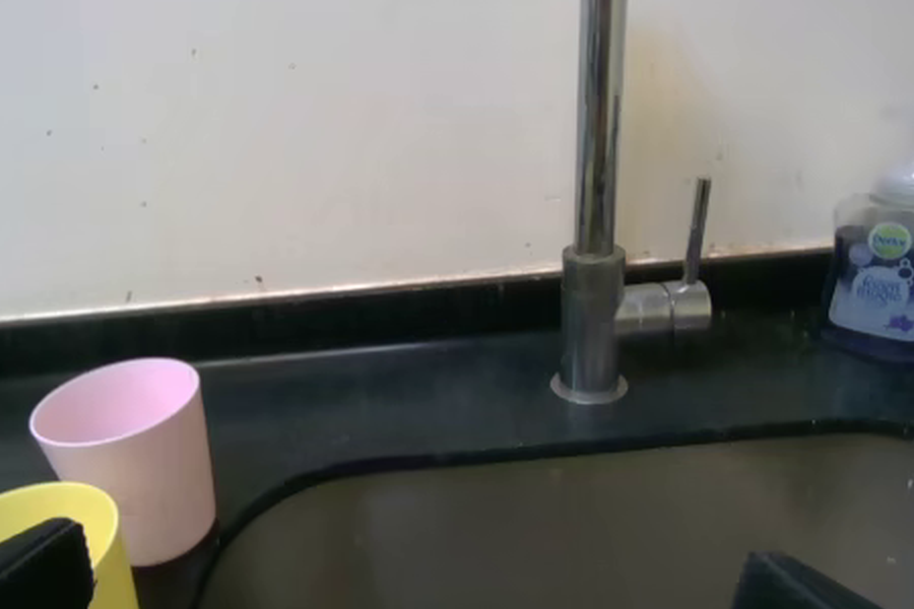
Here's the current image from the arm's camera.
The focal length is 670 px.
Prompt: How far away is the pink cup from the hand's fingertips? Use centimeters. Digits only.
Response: 23.4

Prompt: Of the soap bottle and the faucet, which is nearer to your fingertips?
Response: faucet

